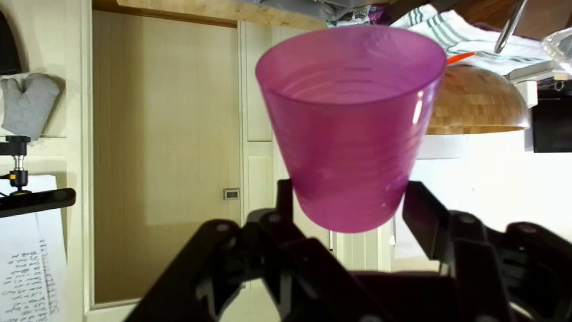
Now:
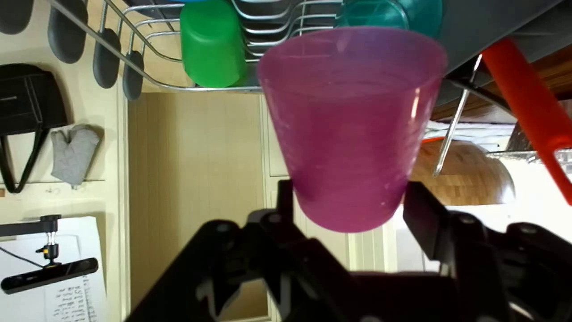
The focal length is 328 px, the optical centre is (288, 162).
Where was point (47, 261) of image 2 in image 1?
[14, 189]
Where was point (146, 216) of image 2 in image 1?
[109, 184]
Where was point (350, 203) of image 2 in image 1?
moved
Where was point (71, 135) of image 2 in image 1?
[26, 83]
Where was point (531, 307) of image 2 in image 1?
on the gripper
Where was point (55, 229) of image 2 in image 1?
[23, 153]
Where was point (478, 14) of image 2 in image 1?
out of view
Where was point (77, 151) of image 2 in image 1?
[33, 102]
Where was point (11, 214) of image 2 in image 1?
out of view
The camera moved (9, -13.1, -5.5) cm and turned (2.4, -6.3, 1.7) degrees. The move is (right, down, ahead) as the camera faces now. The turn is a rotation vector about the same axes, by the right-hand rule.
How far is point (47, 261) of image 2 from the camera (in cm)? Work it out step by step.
Same point in image 1: (14, 189)
Lens distortion: small
Without the rotation = (14, 189) rotated by (-2.4, 6.3, -1.7) degrees = (70, 207)
Shift in y = 207 - 261 = -54 px
Pixels from centre = 207 - 162 = 45 px
Depth = (focal length * move down - pixels from centre * move ahead) / shift = (328 * (-13.1) - 45 * (-5.5)) / (-54) = (-4296.8 - (-247.5)) / (-54) = -4049.3 / (-54) = 75.0 cm
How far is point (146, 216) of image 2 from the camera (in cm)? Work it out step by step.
Same point in image 1: (109, 184)
Lens distortion: small
Without the rotation = (109, 184) rotated by (-2.4, 6.3, -1.7) degrees = (154, 201)
Shift in y = 201 - 216 = -15 px
Pixels from centre = 201 - 162 = 39 px
Depth = (focal length * move down - pixels from centre * move ahead) / shift = (328 * (-13.1) - 39 * (-5.5)) / (-15) = (-4296.8 - (-214.5)) / (-15) = -4082.3 / (-15) = 272.2 cm
